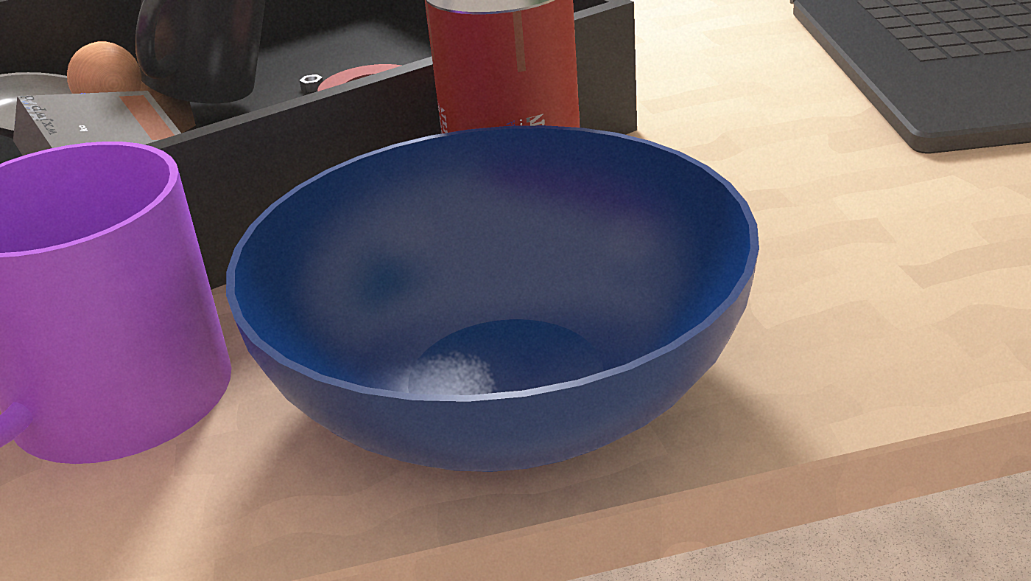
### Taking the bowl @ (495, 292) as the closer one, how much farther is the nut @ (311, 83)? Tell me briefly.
Approximately 8.8 in.

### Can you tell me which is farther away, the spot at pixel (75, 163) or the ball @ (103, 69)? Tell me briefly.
I think the ball @ (103, 69).

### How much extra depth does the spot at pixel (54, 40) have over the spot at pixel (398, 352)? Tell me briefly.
Roughly 10.1 in.

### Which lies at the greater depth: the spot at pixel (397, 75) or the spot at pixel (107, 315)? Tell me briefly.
The spot at pixel (397, 75), by depth.

